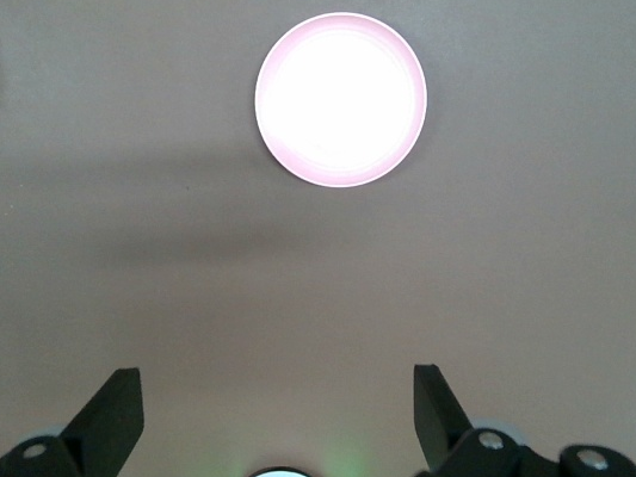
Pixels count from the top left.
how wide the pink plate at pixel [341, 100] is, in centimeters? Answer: 19.8
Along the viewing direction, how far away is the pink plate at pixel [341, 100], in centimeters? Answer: 54.1
